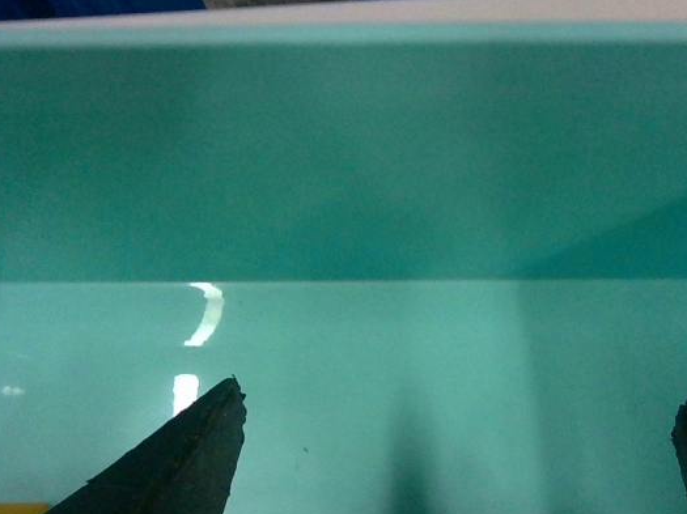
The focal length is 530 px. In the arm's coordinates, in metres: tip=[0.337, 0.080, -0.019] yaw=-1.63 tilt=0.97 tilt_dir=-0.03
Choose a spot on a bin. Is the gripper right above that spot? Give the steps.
Bin: at (473, 246)
Where the gripper would land: (449, 449)
Gap right in the picture ≈ 0.008 m
Gap up in the picture ≈ 0.058 m
Picture right, in the arm's axes = (cos(yaw), sin(yaw)) = (cos(-1.63), sin(-1.63)) = (-0.059, -0.998)
Picture up, in the arm's axes = (-sin(yaw), cos(yaw)) = (0.998, -0.059)
Move = gap right · picture right + gap up · picture up = 0.008 · (-0.059, -0.998) + 0.058 · (0.998, -0.059) = (0.057, -0.011) m
Goal = tip + move = (0.337, 0.080) + (0.057, -0.011) = (0.394, 0.069) m
Length of the move = √(0.057² + (-0.011)²) = 0.058 m
Lined up (within 0.02 m)? 0.058 ≥ 0.02, so no
